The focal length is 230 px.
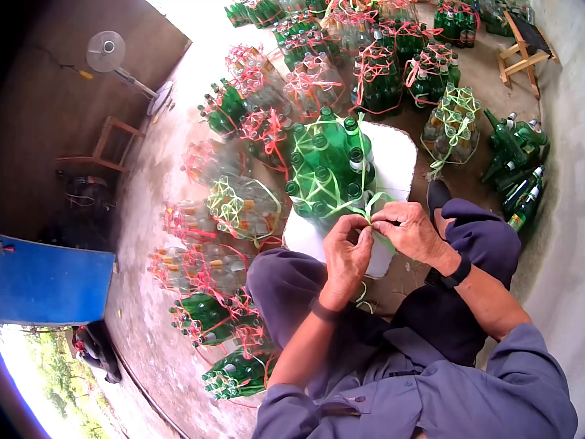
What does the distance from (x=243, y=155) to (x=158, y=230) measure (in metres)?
0.856

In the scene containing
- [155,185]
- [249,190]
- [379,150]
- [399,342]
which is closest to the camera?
[399,342]

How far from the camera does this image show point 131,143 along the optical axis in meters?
1.715

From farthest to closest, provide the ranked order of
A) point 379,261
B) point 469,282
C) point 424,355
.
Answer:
point 379,261
point 424,355
point 469,282

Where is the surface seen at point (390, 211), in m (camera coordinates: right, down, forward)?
(0.150, -0.013, 0.324)

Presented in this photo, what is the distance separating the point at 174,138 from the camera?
145.0 centimetres

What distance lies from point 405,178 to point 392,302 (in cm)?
46.7

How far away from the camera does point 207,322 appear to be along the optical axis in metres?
0.840

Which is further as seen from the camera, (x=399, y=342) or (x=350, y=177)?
(x=350, y=177)

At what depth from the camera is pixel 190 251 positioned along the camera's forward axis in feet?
2.723

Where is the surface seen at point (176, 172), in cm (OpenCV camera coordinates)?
(-78.1, -30.6, 134.6)

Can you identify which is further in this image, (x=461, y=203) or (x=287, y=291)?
(x=461, y=203)

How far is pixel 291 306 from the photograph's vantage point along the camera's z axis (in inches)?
15.34

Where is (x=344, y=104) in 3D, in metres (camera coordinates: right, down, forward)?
(0.226, -0.534, 0.928)

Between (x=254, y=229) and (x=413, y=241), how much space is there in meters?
0.650

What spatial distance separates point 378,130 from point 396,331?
0.571 metres

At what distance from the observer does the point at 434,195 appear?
683 mm

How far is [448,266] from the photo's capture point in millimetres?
273

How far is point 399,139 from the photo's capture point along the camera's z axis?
0.596m

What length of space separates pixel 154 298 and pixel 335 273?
4.800 ft

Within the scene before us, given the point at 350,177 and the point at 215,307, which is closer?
the point at 350,177

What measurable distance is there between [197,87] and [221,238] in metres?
1.321

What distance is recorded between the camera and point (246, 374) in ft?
2.407
